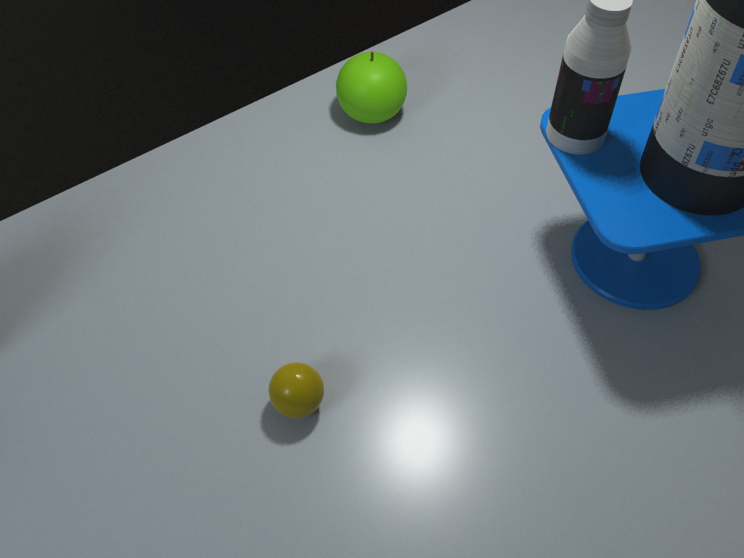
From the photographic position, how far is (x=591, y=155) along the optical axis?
0.672 m

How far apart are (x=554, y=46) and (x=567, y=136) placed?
0.350m

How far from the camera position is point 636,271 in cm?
75.1

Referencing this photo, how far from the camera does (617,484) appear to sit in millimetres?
632

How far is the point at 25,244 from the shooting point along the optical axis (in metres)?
0.772

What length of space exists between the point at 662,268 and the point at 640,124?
136mm

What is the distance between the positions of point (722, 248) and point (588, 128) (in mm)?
221

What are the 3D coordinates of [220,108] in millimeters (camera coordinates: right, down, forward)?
(-405, -456, 2268)

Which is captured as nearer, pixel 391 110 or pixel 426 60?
pixel 391 110

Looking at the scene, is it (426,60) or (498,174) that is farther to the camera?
(426,60)

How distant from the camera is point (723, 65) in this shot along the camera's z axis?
21.30 inches

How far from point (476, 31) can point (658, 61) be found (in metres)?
0.208

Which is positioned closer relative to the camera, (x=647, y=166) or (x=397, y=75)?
(x=647, y=166)

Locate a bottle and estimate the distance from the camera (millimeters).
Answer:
[590, 77], 615 millimeters

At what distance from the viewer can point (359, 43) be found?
2455mm

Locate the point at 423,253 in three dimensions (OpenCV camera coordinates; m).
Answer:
(0.047, -0.023, 0.772)

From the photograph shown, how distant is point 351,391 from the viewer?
679 millimetres

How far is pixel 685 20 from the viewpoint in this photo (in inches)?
39.57
